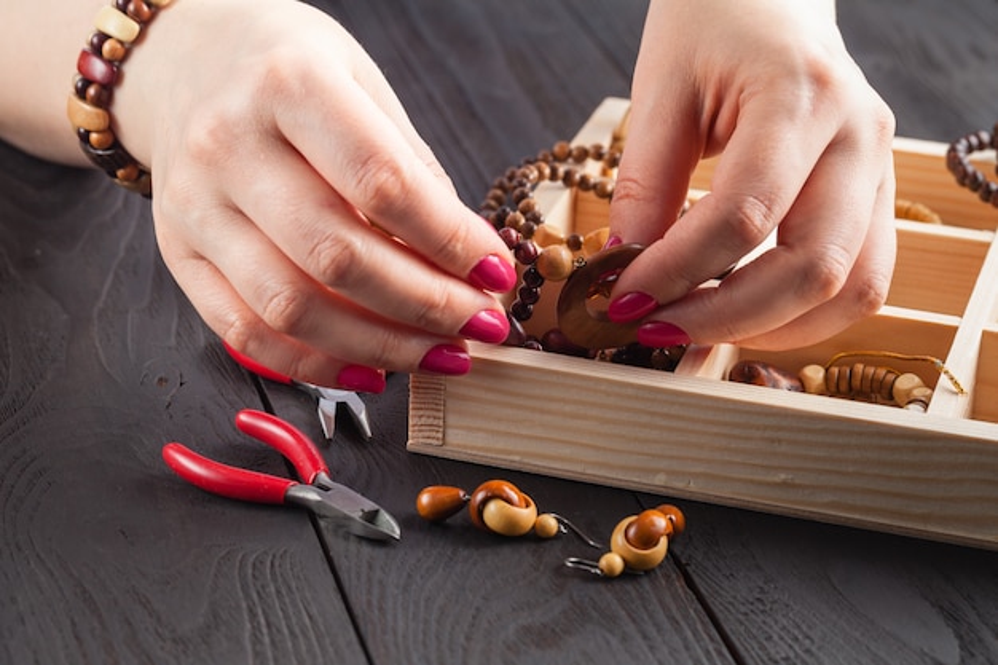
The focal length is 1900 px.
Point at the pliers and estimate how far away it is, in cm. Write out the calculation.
Pixel: (284, 490)
Edge pixels: (166, 445), (399, 528)
Size in the image = √((399 - 166)² + (528 - 445)²) = 247 px
Physical size ≈ 8.1 cm
Depth = focal length · physical size / size in the image = 1900 · 8.1 / 247 = 62.3 cm
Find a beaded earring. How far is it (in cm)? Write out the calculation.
Pixel: (850, 378)
Edge pixels: (729, 373), (962, 385)
Size in the image = √((962 - 729)² + (385 - 373)²) = 233 px
Physical size ≈ 8.2 cm
Depth = focal length · physical size / size in the image = 1900 · 8.2 / 233 = 66.9 cm
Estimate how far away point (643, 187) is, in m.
0.641
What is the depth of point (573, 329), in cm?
64.6
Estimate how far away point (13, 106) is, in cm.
77.6
